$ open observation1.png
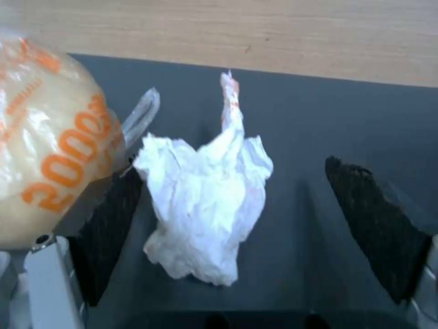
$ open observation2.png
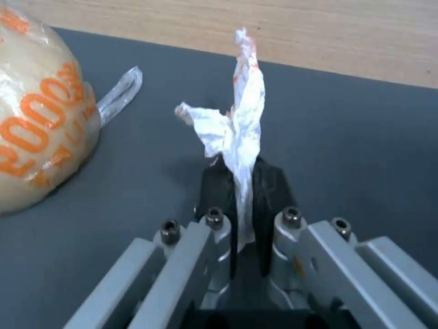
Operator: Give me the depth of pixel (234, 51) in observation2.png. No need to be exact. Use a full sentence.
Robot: Seen from the camera, pixel (234, 51) in observation2.png lies at a depth of 21 centimeters.
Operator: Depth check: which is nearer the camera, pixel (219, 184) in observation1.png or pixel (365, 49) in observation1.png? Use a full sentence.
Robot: Between pixel (365, 49) in observation1.png and pixel (219, 184) in observation1.png, the nearer to the camera turns out to be pixel (219, 184) in observation1.png.
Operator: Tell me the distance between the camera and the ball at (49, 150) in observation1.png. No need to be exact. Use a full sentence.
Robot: Seen from the camera, the ball at (49, 150) in observation1.png lies at a depth of 9 centimeters.
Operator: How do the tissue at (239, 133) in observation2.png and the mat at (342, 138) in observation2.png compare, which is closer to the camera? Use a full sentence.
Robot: Out of the tissue at (239, 133) in observation2.png and the mat at (342, 138) in observation2.png, closest to the camera is the tissue.
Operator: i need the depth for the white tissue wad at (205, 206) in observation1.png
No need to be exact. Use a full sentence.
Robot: The distance between the lens and the white tissue wad at (205, 206) in observation1.png is 9 centimeters.
